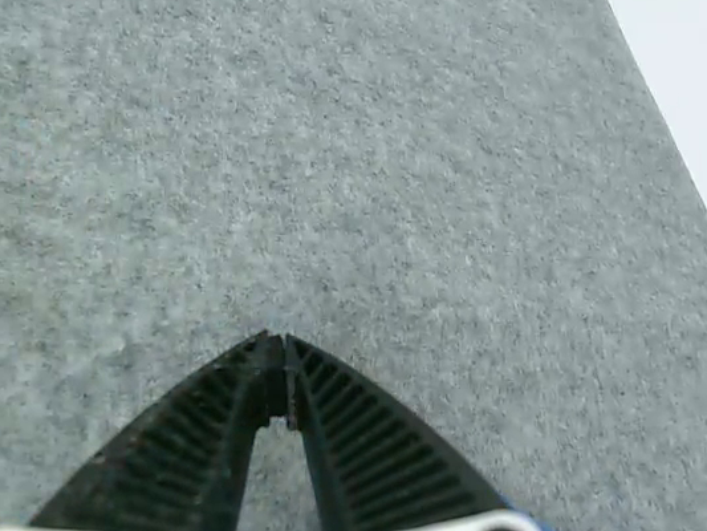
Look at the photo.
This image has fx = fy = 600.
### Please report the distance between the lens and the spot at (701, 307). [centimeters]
About 32.2 centimeters.

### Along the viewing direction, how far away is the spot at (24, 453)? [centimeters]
About 15.4 centimeters.

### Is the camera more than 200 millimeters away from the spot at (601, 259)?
Yes.

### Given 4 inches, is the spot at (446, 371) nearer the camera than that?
No.

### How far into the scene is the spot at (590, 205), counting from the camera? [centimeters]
About 32.1 centimeters.

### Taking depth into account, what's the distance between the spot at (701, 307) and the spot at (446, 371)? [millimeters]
About 173 millimeters.

